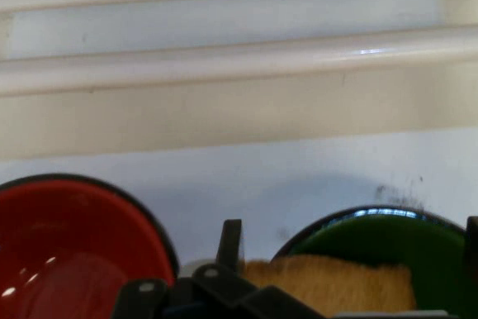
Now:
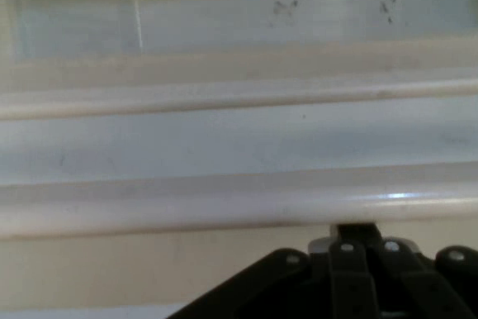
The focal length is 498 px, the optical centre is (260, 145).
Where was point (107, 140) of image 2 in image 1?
[122, 24]
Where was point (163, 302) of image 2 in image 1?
[178, 143]
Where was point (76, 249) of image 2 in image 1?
[105, 107]
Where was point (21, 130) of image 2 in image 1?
[48, 18]
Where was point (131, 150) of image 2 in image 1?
[143, 32]
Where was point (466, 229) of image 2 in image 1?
[411, 84]
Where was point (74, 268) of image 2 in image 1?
[106, 121]
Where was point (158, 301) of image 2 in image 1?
[174, 142]
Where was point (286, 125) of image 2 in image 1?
[270, 8]
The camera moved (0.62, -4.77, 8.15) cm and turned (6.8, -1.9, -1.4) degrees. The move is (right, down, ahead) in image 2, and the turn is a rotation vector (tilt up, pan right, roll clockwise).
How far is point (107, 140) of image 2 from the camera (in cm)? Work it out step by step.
Match in image 1: (122, 24)
Lens distortion: small
Without the rotation = (122, 24) rotated by (-6.8, 1.9, 1.4) degrees = (145, 83)
Parallax in y = 83 - 140 = -57 px
Pixels from centre = 83 - 145 = -62 px
Depth = (focal length * move down - pixels from centre * move ahead) / parallax = (498 * (-4.77) - (-62) * 8.15) / (-57) = (-2375.46 - (-505.3)) / (-57) = -1870.16 / (-57) = 32.8 cm
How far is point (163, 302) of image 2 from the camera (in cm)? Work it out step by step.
Match in image 1: (178, 143)
Lens distortion: small
Without the rotation = (178, 143) rotated by (-6.8, 1.9, 1.4) degrees = (194, 200)
Parallax in y = 200 - 302 = -102 px
Pixels from centre = 200 - 145 = 55 px
Depth = (focal length * move down - pixels from centre * move ahead) / parallax = (498 * (-4.77) - 55 * 8.15) / (-102) = (-2375.46 - 448.25) / (-102) = -2823.71 / (-102) = 27.7 cm
